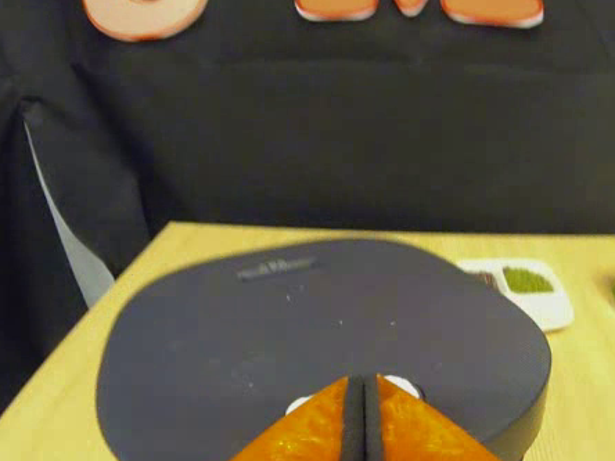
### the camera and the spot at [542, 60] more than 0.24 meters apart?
Yes

